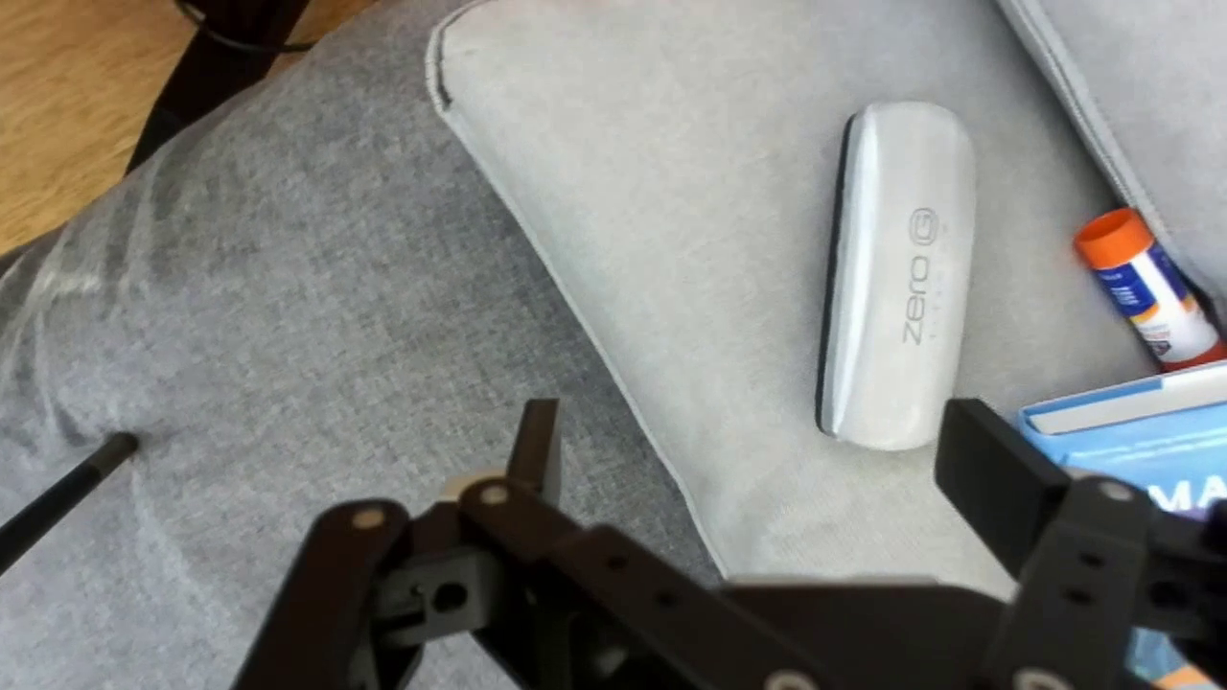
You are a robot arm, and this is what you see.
How wide is the eyeglass case at (906, 279) where the fingers would close on it?
Around 6.5 cm.
Range to the eyeglass case at (906, 279)?
Around 31.7 cm.
What is the depth value of the orange-capped glue stick at (1155, 291)?
Around 34.8 cm.
